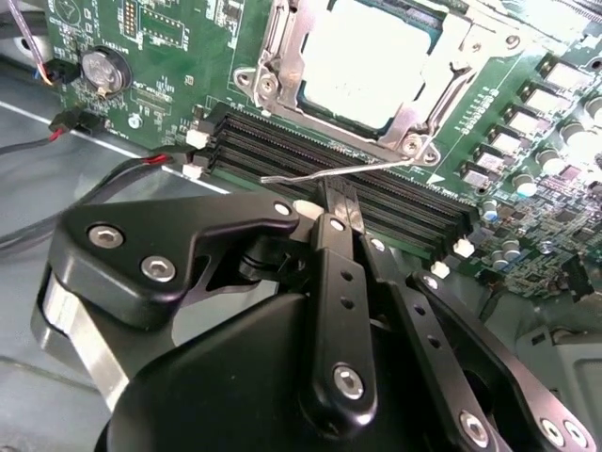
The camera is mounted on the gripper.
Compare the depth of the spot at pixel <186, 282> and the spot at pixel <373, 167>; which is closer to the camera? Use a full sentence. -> Out of the spot at pixel <186, 282> and the spot at pixel <373, 167>, closest to the camera is the spot at pixel <186, 282>.
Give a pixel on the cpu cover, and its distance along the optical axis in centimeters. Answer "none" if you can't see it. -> <279, 56>, 15 cm
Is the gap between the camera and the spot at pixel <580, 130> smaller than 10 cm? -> Nope
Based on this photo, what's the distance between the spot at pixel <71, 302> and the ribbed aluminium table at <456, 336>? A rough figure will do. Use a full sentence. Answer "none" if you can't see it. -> none
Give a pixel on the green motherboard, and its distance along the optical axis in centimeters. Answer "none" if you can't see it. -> <161, 42>, 17 cm
